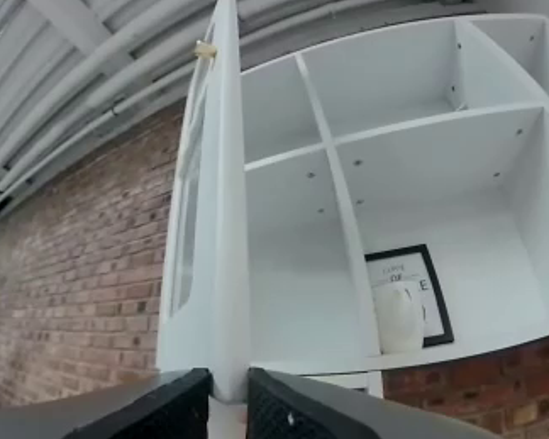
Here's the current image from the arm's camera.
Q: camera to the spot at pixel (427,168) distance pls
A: About 18.1 inches.
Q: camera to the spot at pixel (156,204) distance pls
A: About 37.1 inches.
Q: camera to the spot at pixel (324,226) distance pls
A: About 23.4 inches.
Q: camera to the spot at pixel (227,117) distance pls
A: About 6.4 inches.
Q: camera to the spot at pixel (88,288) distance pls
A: About 33.7 inches.
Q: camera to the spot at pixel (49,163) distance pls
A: About 58.5 inches.
